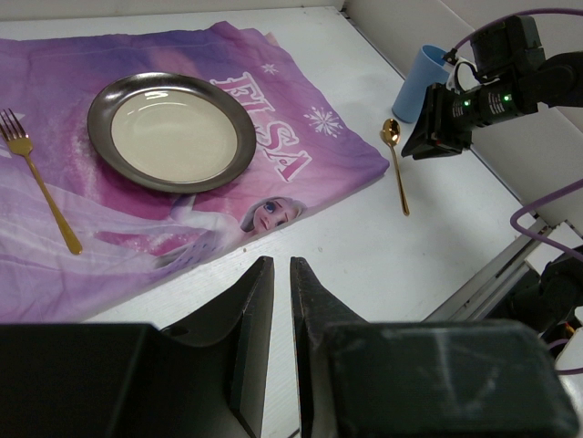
The z-distance from the camera to the gold spoon at (x=396, y=170) is 645 millimetres.
Looking at the blue cup at (x=417, y=83) and the spot at (x=48, y=236), the one further back is the blue cup at (x=417, y=83).
The Euclidean distance from the spot at (x=103, y=244) to the gold spoon at (x=396, y=170) measures 485 millimetres.
The depth at the spot at (x=506, y=156) is 764 millimetres.
The direct distance between the blue cup at (x=417, y=83) and the spot at (x=506, y=156) works out to 271 millimetres.
In camera coordinates, the spot at (x=389, y=27) has a depth of 866 millimetres.
As far as I can tell, the spot at (x=177, y=235) is 425 millimetres from the camera.
